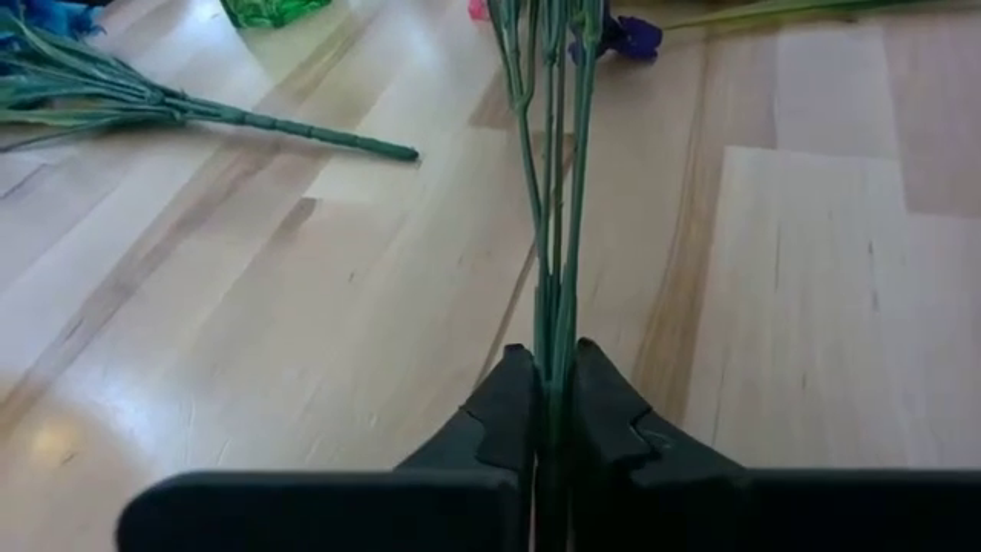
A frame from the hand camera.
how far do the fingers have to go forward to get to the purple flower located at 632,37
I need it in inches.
3.9 in

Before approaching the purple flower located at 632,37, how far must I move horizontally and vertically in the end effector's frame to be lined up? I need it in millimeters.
39 mm right, 77 mm up

